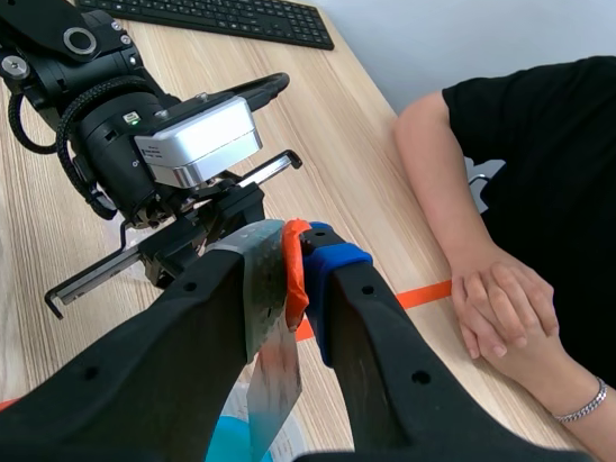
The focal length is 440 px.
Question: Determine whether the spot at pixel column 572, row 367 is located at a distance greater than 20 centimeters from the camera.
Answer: yes

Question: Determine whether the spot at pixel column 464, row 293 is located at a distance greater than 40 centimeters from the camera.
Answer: yes

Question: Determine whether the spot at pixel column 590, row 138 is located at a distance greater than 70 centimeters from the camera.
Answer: no

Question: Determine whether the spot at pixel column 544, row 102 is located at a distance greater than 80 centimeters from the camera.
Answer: no

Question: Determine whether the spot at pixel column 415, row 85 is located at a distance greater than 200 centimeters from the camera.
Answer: no

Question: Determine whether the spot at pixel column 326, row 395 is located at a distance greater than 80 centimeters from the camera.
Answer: no

